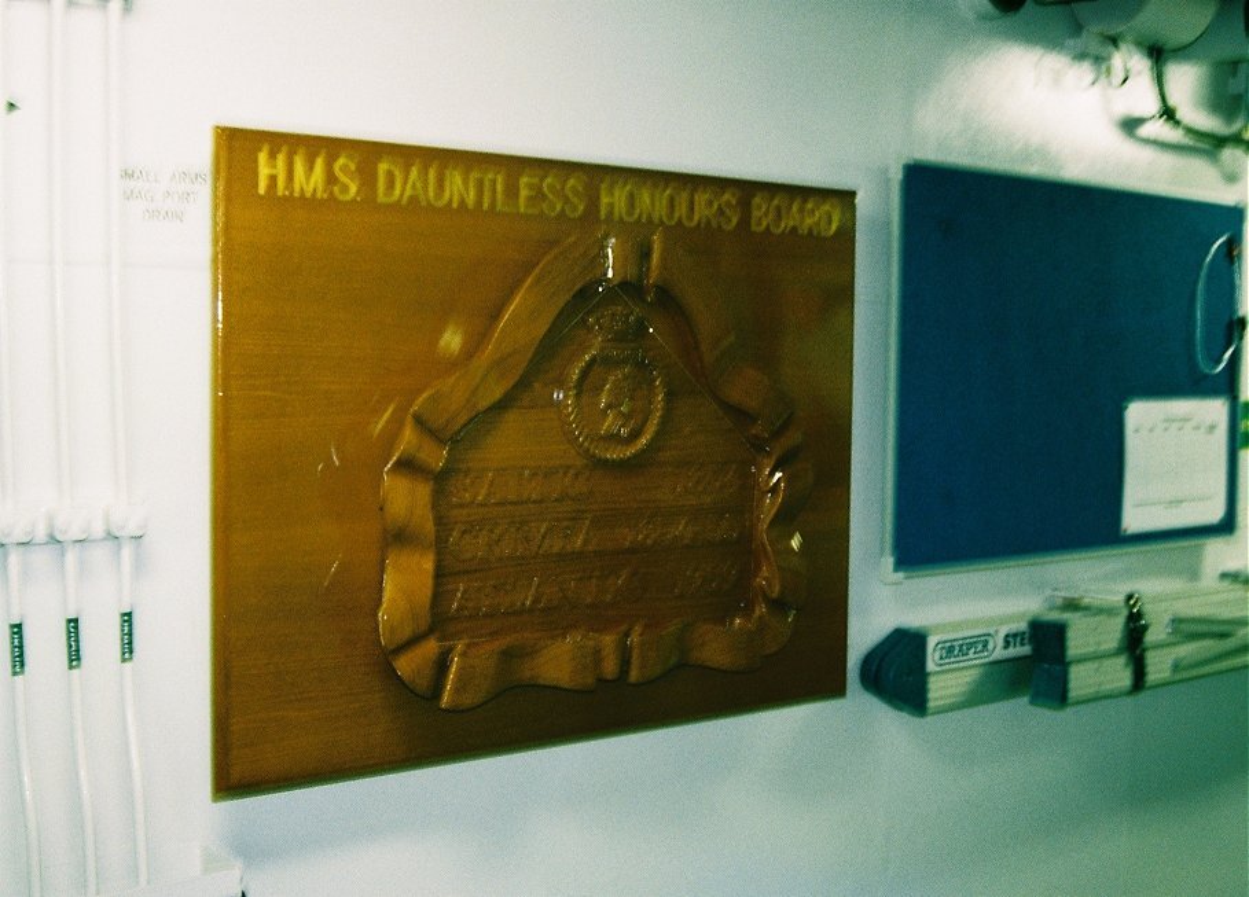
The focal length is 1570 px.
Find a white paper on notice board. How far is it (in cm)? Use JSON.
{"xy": [1174, 463], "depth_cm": 257.1}
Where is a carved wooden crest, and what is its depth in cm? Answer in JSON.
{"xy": [592, 489], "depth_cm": 197.2}
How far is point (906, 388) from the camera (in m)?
2.240
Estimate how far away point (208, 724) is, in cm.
181.5
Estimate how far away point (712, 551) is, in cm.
205.6
